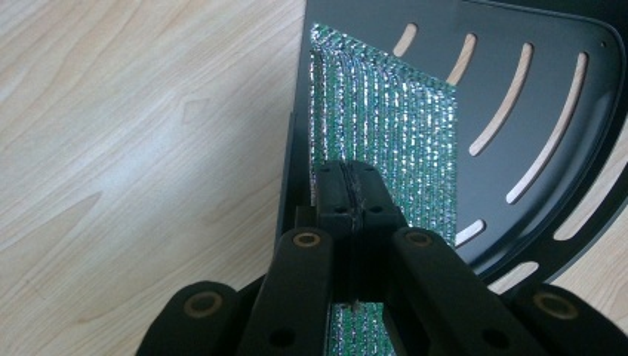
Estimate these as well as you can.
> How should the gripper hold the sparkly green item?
Pinch it gently but firmly between the fingers so it doesn't slip or get crushed.
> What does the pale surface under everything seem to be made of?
It looks like light wood or a wood-effect laminate.
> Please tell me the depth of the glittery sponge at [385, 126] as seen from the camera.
14.6 cm
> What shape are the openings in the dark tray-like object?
They are long, narrow slots with rounded ends, and some are curved.
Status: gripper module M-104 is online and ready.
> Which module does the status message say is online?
The status message says module M-104 is online.
